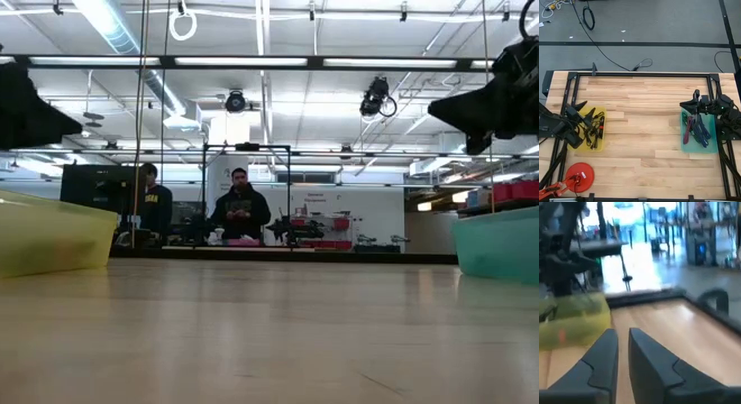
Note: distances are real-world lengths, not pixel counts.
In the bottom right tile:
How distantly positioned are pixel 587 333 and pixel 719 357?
265 mm

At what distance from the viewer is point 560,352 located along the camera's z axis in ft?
1.668

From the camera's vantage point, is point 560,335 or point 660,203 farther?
point 660,203

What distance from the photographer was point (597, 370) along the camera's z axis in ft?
0.218

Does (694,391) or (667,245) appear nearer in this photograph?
(694,391)

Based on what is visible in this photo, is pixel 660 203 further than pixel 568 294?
Yes

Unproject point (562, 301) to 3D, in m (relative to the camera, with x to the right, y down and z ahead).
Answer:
(-0.220, -0.005, 0.679)

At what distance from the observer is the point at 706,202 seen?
5.053 m

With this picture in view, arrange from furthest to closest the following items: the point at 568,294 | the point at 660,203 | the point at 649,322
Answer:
1. the point at 660,203
2. the point at 568,294
3. the point at 649,322

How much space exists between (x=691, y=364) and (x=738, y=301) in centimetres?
288.3

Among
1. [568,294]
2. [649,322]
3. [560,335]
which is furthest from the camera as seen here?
[568,294]

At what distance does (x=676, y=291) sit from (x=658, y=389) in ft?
2.430

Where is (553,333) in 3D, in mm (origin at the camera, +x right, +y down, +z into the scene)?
(-185, 65, 511)

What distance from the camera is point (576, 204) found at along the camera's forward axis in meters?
0.694

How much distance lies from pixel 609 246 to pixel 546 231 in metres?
0.705

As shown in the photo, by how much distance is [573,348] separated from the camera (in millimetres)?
524

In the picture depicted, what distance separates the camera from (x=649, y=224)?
5.164 m

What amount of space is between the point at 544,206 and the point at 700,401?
2.198 ft

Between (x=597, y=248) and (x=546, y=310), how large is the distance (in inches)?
26.57

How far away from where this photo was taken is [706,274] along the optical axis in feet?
14.256

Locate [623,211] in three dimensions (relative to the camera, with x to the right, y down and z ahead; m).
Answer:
(-0.341, -1.862, 4.980)

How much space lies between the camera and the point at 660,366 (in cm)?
7.3

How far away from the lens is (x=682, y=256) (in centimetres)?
534.7
